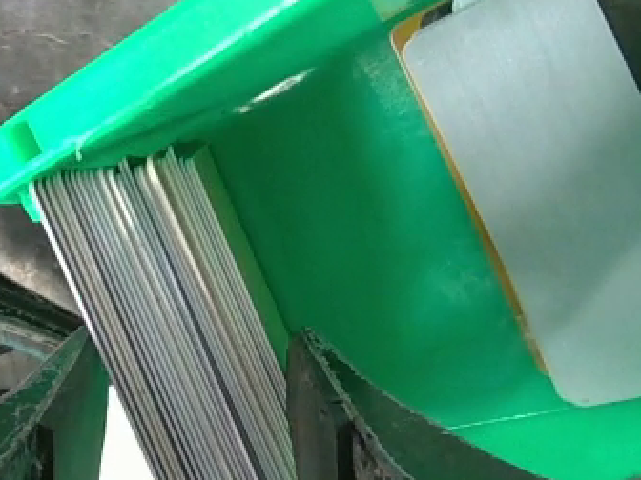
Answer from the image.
Given point (65, 132) and point (56, 471), return the one closer to the camera. Answer in JSON.
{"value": "point (56, 471)"}
Given point (220, 40) and point (231, 378), return the one closer to the camera. Answer in JSON.
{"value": "point (220, 40)"}
Given point (464, 282) and point (628, 117), return the one closer to the camera. Answer in JSON.
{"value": "point (628, 117)"}
Estimate, in the real 3D scene, the distance from point (464, 282) to point (628, 117). (Unit: inches) Answer in JSON.
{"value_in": 2.0}
How far is point (462, 301) from me, looking through this camera in inches? Answer in JSON.
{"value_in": 7.3}
Point (462, 301) to point (56, 471), how far in inches? Answer in JSON.
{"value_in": 4.6}
Distance of point (231, 378) relative to point (65, 132) in inches? Answer in JSON.
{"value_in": 2.4}
